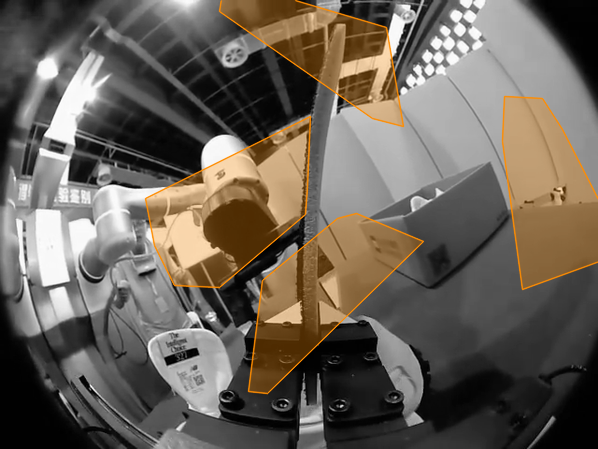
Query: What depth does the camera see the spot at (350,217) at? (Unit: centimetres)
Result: 182 cm
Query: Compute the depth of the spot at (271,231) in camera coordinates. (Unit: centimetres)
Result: 22 cm
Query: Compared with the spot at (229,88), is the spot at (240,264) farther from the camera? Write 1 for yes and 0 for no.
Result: 0
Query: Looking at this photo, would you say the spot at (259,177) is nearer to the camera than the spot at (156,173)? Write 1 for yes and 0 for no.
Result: 1
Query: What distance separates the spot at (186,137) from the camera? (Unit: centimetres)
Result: 391 cm
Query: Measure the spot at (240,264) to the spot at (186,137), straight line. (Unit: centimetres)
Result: 542 cm
